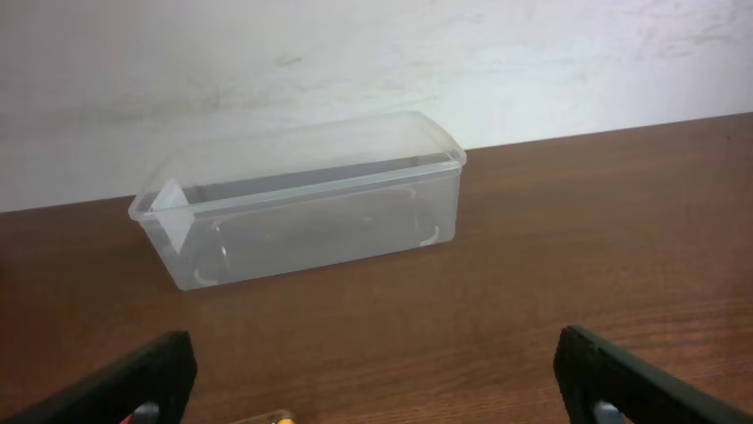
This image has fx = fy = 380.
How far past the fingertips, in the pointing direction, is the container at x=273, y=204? around 23.5 centimetres
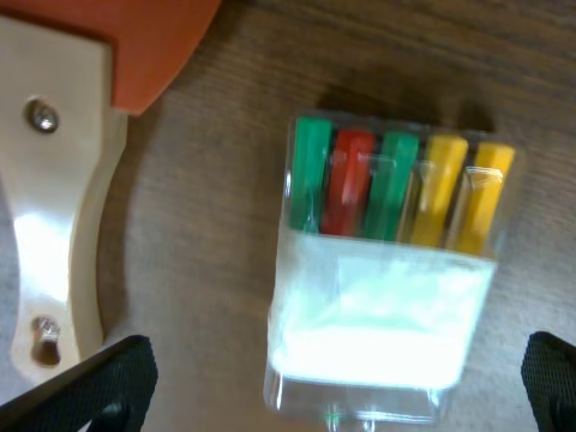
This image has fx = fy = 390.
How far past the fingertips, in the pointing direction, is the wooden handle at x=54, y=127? around 4.1 centimetres
